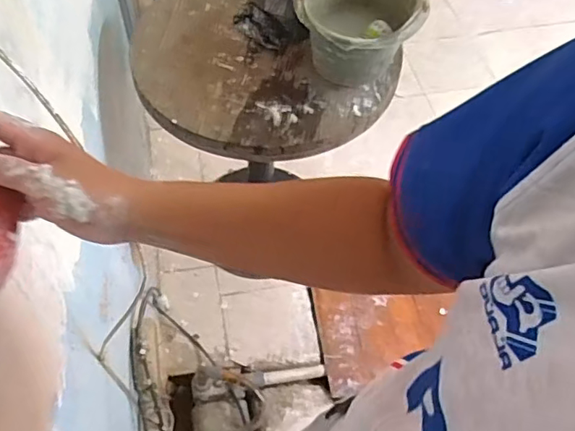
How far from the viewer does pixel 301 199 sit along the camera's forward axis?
0.446 m

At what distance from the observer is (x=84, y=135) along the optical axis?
3.229 ft

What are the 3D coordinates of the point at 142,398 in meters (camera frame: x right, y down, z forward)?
(-0.288, 0.360, 1.061)

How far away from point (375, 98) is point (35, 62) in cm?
66.4

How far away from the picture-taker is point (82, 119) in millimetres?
970

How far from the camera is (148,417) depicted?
3.476 feet

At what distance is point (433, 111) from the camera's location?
2.150 metres

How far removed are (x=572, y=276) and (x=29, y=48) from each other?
69.7 centimetres

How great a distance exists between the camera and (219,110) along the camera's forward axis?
1.058m

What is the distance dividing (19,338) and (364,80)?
0.824 m

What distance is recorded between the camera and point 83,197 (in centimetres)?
37.7

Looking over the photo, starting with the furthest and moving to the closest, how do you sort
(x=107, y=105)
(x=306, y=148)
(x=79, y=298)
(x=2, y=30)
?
1. (x=107, y=105)
2. (x=306, y=148)
3. (x=79, y=298)
4. (x=2, y=30)

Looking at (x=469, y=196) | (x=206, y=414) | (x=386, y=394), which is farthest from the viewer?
(x=206, y=414)

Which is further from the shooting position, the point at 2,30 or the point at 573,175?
the point at 2,30

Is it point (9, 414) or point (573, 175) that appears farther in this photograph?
point (9, 414)

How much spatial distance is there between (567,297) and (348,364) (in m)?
1.416

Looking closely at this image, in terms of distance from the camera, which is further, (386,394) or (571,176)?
(386,394)

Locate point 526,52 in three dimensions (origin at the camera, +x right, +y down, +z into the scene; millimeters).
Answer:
(1000, -690, 2319)

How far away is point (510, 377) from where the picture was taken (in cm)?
24.6

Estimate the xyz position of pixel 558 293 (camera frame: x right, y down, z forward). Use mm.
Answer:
(106, 30, 224)

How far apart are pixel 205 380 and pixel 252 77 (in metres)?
0.779

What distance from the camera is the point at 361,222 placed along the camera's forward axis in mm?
452

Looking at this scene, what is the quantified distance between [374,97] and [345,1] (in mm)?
210
